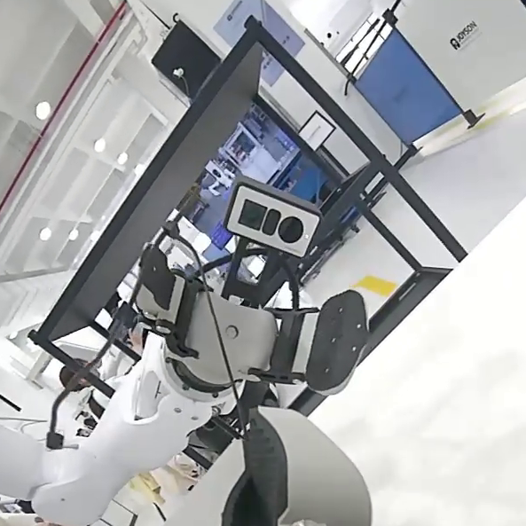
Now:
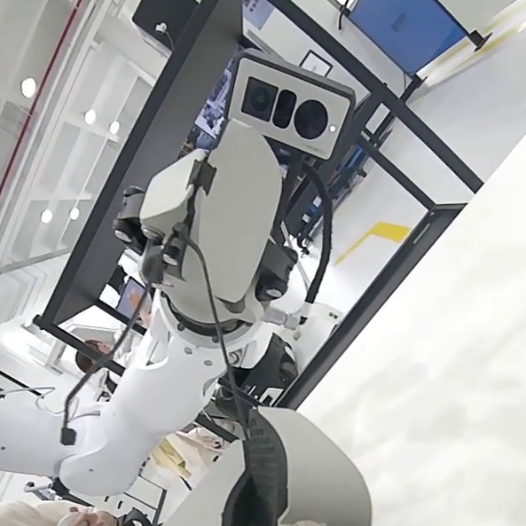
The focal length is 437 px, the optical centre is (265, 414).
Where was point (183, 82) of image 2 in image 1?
[199, 131]
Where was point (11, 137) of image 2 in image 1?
[19, 155]
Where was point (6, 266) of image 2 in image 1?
out of view
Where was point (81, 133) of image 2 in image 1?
[89, 160]
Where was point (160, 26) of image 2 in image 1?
[178, 71]
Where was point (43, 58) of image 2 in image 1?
[61, 84]
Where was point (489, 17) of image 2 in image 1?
[484, 98]
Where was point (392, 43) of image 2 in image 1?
[392, 113]
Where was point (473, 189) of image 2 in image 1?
[457, 258]
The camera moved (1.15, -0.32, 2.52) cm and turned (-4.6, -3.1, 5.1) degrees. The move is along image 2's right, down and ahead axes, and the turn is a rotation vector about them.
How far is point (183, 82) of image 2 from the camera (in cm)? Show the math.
Same point in image 1: (199, 131)
Lens distortion: too large to triangulate
Depth by eye ≈ 73.0 cm
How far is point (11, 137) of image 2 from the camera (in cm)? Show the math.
Same point in image 1: (19, 155)
Lens distortion: too large to triangulate
Depth by eye ≈ 396.8 cm
